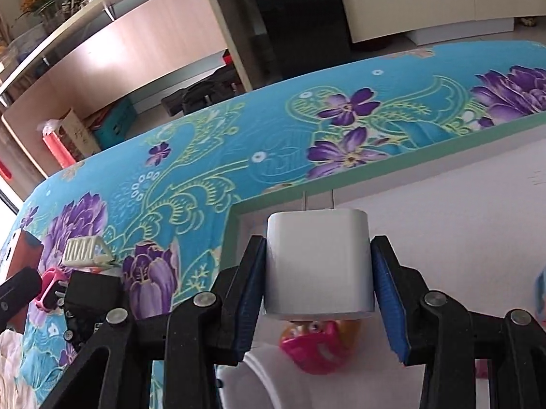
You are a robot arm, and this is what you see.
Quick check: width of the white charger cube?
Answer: approximately 3.8 cm
